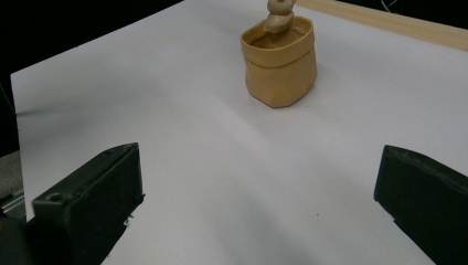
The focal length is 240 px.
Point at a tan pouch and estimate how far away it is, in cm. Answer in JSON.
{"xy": [278, 52], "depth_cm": 22.4}
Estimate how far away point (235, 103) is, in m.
0.299
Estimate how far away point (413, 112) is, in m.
0.245
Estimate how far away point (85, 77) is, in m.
0.404
